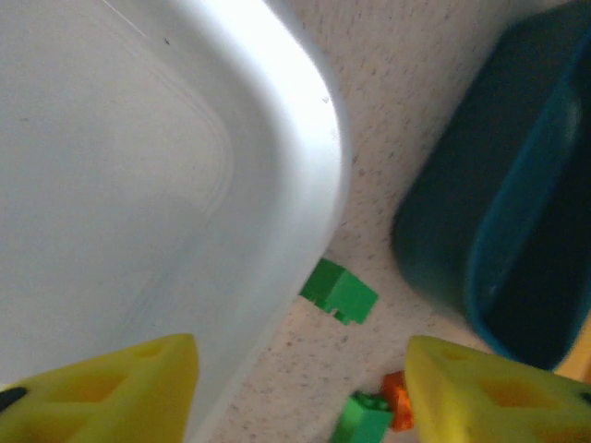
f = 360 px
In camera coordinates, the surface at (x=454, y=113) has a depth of 24.3 cm.
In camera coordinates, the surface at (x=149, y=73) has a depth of 14.7 cm.
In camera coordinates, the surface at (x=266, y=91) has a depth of 17.4 cm.
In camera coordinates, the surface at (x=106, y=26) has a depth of 13.7 cm.
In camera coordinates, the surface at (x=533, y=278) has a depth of 28.1 cm.
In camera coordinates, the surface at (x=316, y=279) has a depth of 18.8 cm.
